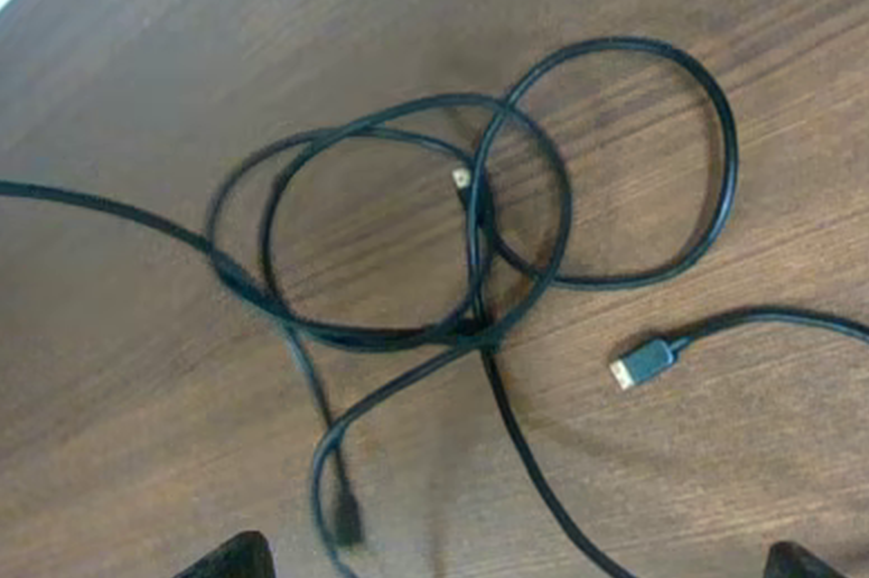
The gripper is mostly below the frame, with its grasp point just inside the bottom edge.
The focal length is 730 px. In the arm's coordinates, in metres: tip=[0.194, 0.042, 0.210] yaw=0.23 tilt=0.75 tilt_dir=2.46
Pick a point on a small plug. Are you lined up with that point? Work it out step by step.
Small plug: pixel (650, 357)
Going straight down, the gripper lands at: (802, 466)
Error right in the picture ≈ -0.061 m
Error up in the picture ≈ 0.044 m
Picture right, in the arm's axes = (cos(yaw), sin(yaw)) = (cos(0.23), sin(0.23)) = (0.974, 0.228)
Picture up, in the arm's axes = (-sin(yaw), cos(yaw)) = (-0.228, 0.974)
Move = error right × picture right + error up × picture up = -0.061 × (0.974, 0.228) + 0.044 × (-0.228, 0.974) = (-0.069, 0.029) m
Goal = tip + move = (0.194, 0.042) + (-0.069, 0.029) = (0.125, 0.071) m
Distance to move = √((-0.069)² + 0.029²) = 0.075 m
Lined up (within 0.02 m)? 0.075 ≥ 0.02, so no
